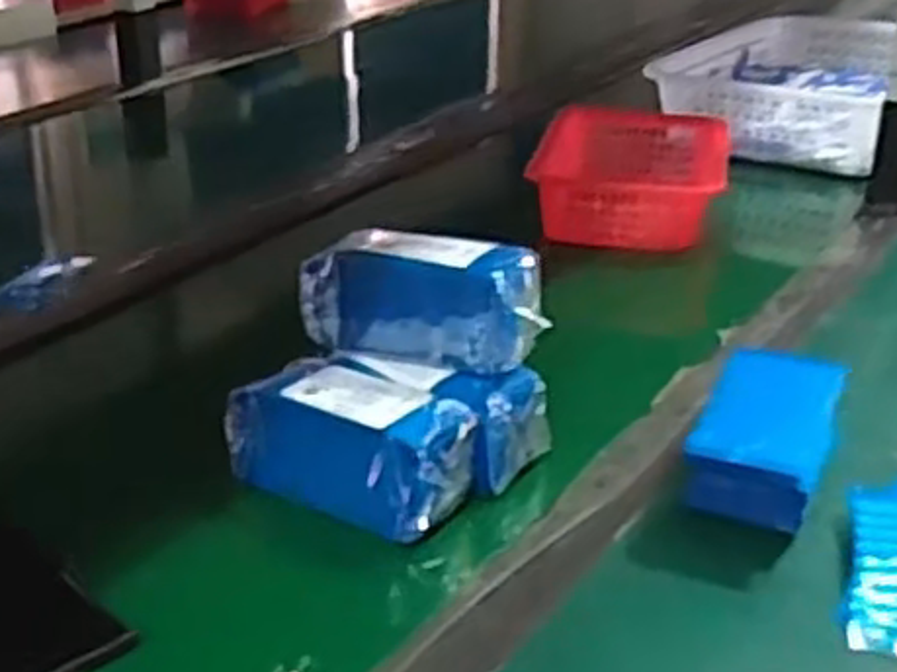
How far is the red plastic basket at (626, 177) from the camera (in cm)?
104.8
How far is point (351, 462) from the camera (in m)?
0.655
